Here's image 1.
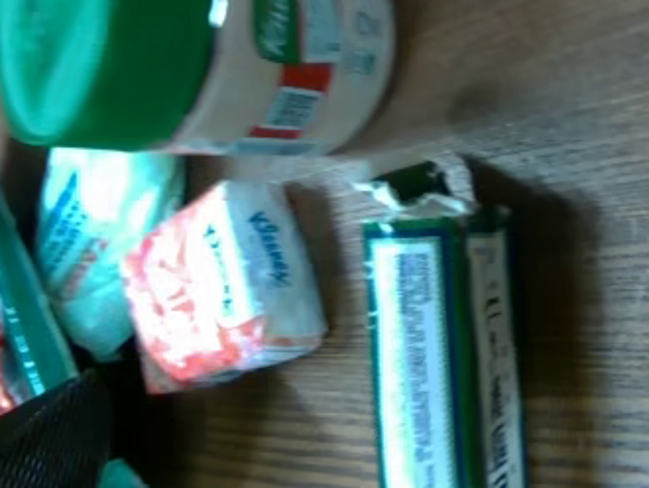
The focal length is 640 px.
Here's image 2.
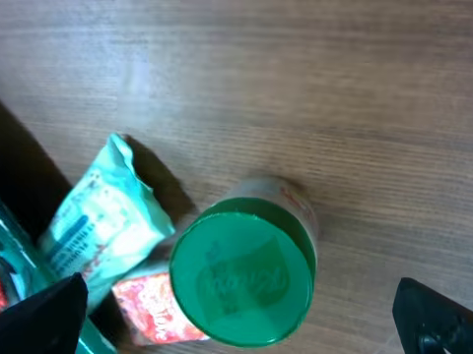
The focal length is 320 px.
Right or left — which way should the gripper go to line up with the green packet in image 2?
Left.
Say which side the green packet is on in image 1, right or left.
Right.
